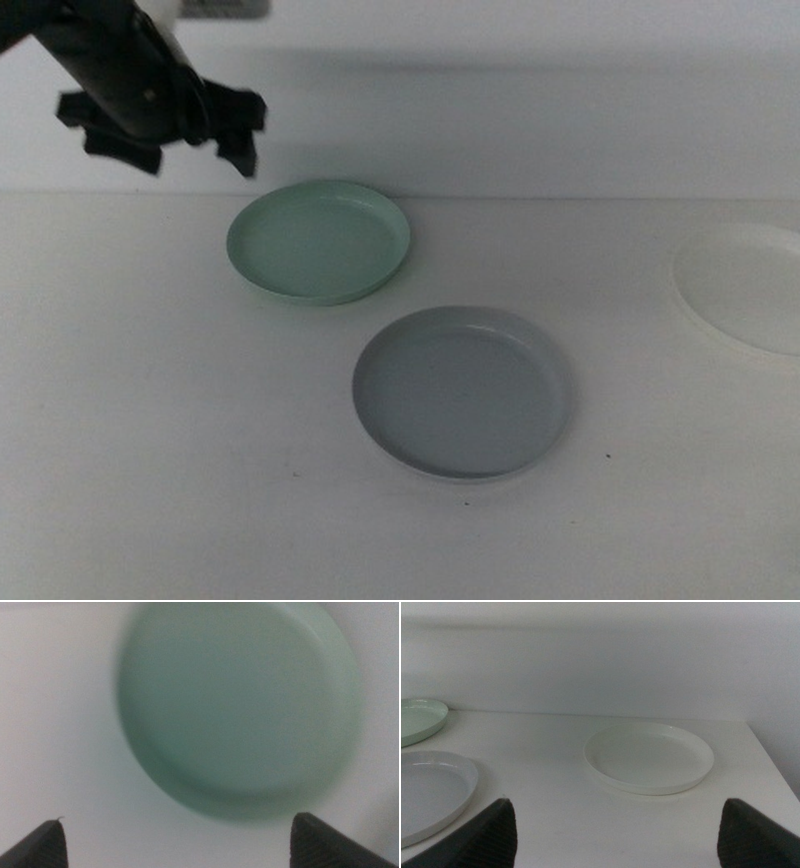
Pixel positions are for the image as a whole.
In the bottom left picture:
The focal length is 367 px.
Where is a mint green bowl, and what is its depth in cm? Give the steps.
Pixel: (236, 703)
Endpoints: (119, 711), (359, 711)
Size in pixels = 359 − 119 = 240 px
Actual size ≈ 19.4 cm
Distance from the camera = focal length × actual size / size in pixels = 367 × 19.4 / 240 = 29.7 cm
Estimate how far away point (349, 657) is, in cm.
30.4
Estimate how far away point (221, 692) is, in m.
0.287
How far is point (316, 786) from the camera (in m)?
0.285
